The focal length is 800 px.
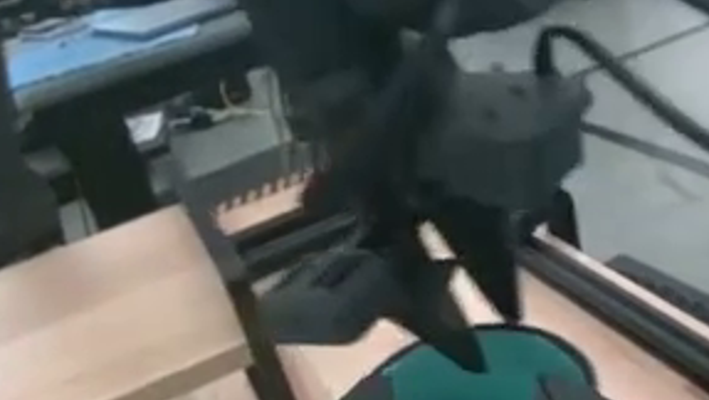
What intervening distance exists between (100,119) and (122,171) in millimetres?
74

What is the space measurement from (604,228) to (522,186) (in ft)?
6.953

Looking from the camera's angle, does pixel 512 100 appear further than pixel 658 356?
No

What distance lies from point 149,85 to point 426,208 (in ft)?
2.498

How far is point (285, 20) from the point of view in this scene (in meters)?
0.310

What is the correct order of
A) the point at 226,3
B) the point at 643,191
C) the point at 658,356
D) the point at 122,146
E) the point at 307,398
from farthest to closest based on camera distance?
the point at 643,191, the point at 226,3, the point at 122,146, the point at 307,398, the point at 658,356

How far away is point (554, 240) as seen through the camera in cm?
63.4

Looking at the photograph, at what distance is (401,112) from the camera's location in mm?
314

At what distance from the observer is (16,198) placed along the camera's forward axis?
603mm

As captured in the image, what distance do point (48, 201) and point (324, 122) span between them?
15.01 inches

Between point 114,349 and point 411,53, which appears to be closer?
point 411,53

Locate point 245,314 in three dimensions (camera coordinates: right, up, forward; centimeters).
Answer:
(-4.6, -5.0, 34.4)

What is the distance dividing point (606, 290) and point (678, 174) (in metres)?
2.123

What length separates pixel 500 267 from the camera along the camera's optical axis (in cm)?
38.6

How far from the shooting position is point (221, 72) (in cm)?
106.0

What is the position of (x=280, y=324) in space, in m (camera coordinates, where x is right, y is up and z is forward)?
(-0.028, -0.048, 0.308)

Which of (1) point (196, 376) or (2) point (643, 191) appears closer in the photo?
(1) point (196, 376)

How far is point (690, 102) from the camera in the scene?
2908 millimetres

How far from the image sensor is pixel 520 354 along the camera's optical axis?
0.388 meters

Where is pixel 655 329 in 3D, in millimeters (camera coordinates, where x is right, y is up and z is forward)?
(191, -82, 493)

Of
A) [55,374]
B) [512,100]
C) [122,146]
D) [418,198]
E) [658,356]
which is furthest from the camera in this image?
[122,146]

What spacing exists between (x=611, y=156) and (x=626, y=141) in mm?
116

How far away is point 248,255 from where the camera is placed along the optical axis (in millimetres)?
736
